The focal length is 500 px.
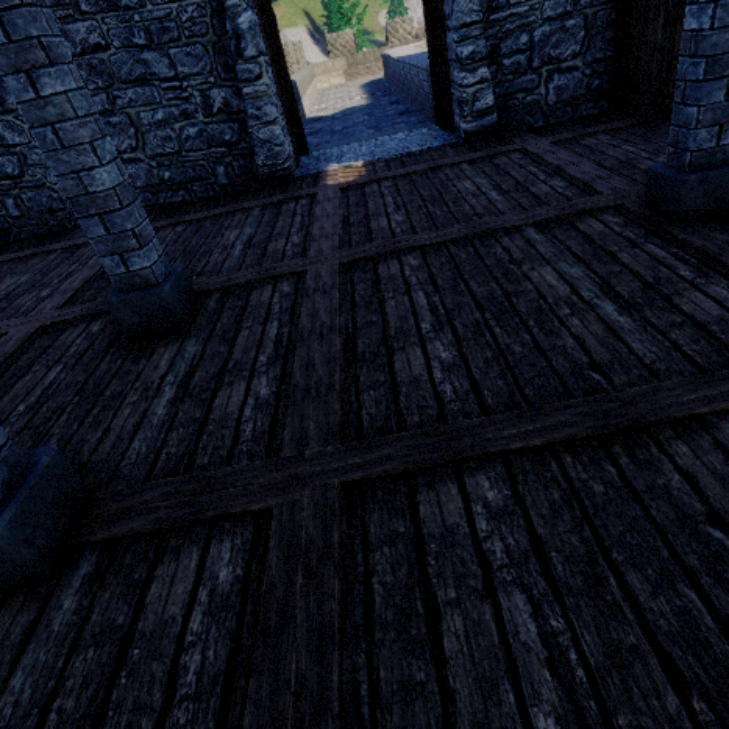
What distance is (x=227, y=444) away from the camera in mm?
2862

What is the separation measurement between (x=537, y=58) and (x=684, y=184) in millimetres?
5164

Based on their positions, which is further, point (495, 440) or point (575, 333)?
point (575, 333)

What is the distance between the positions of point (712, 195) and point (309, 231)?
13.0 ft

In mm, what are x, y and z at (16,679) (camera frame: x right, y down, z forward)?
(-1321, 1205, 1893)

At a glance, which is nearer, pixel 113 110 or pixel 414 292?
pixel 414 292

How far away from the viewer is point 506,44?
25.4ft

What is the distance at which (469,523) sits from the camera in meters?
2.04

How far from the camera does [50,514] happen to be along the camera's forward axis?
93.0 inches

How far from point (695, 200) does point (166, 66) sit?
7399mm

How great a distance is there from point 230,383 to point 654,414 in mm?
2548

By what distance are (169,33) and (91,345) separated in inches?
218

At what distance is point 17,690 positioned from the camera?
6.08 feet

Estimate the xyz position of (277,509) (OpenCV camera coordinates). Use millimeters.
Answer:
(-401, 678, 2300)

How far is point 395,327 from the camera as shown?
3.61 metres

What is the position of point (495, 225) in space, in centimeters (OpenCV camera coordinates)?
(126, -131, 481)

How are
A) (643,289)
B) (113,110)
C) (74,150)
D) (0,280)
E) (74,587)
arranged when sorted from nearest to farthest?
(74,587), (643,289), (74,150), (0,280), (113,110)

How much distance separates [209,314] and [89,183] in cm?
128

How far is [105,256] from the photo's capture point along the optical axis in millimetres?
4083

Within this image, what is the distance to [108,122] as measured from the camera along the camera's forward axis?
8.14 meters

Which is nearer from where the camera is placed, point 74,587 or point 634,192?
point 74,587

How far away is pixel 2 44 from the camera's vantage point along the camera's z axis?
11.0 ft

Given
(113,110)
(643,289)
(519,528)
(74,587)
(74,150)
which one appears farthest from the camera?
(113,110)
